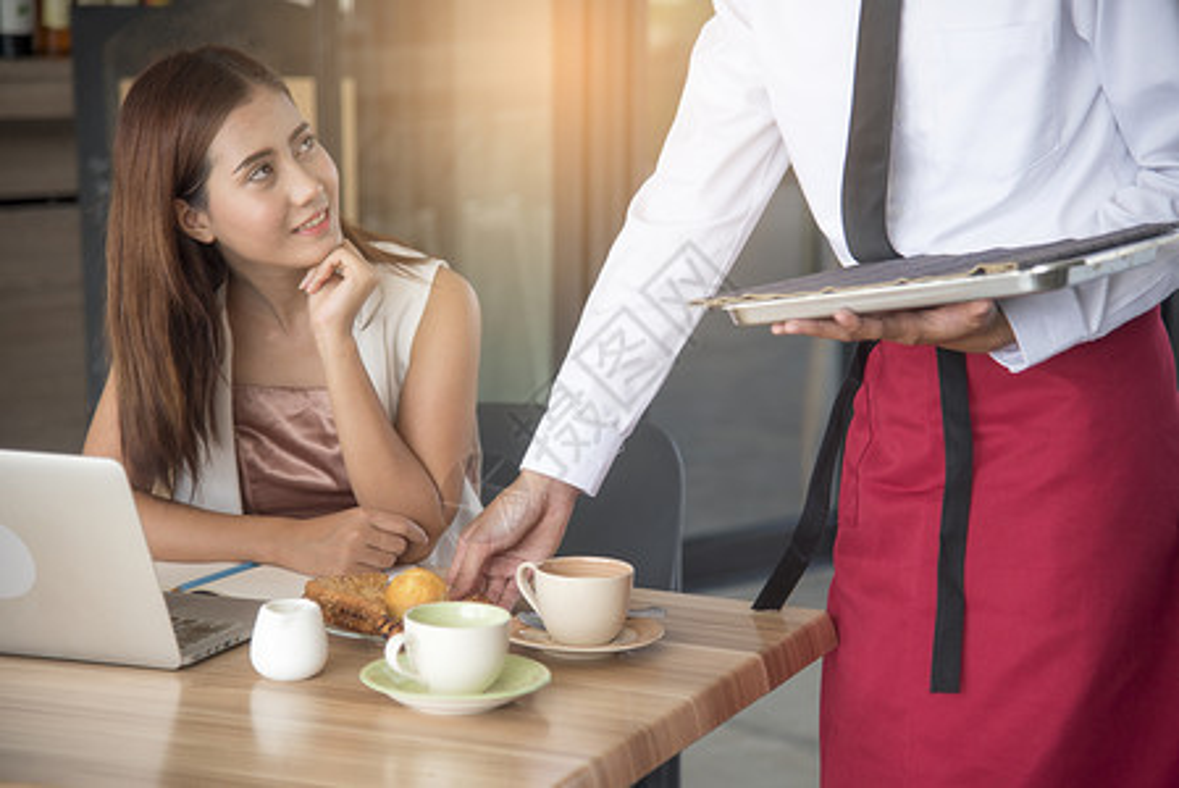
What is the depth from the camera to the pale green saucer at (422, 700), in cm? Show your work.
Edges: (361, 683), (552, 675)
Physical span across the line of sight ≈ 14.9 cm
Apparent span = √((552 − 361)² + (683 − 675)²) = 191 px
Focal length ≈ 2650 px
Distance from the camera = focal length × physical span / apparent span = 2650 × 14.9 / 191 = 206.7 cm
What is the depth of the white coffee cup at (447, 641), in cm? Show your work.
Edges: (384, 648), (508, 647)
Physical span across the line of sight ≈ 9.6 cm
Apparent span = √((508 − 384)² + (648 − 647)²) = 124 px
Distance from the camera = focal length × physical span / apparent span = 2650 × 9.6 / 124 = 205.2 cm
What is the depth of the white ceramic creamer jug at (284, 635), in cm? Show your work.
Edges: (289, 598), (289, 682)
Physical span across the line of sight ≈ 6.8 cm
Apparent span = 682 − 598 = 84 px
Distance from the camera = focal length × physical span / apparent span = 2650 × 6.8 / 84 = 214.5 cm
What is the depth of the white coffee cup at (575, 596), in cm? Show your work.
Edges: (515, 583), (633, 583)
Physical span across the line of sight ≈ 9.7 cm
Apparent span = 633 − 515 = 118 px
Distance from the camera = focal length × physical span / apparent span = 2650 × 9.7 / 118 = 217.8 cm
